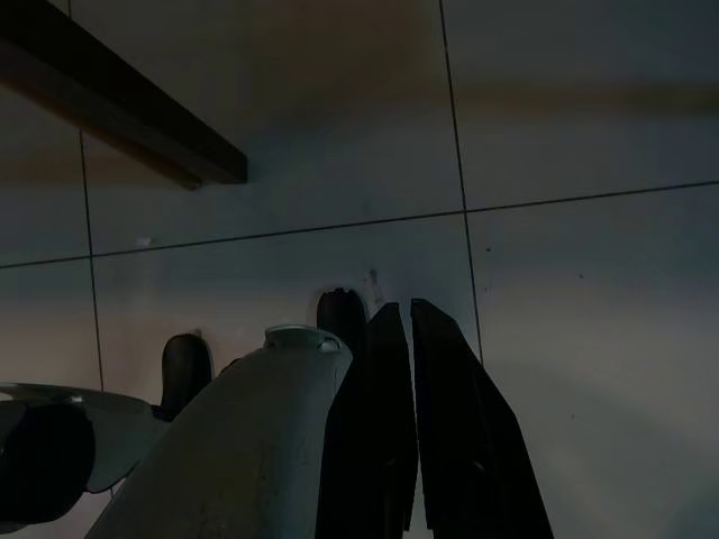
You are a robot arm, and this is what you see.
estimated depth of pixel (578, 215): 63.1 cm
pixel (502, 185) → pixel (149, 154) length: 47.6 cm
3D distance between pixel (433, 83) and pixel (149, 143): 40.1 cm
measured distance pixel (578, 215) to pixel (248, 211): 47.6 cm
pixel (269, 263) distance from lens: 67.1 cm
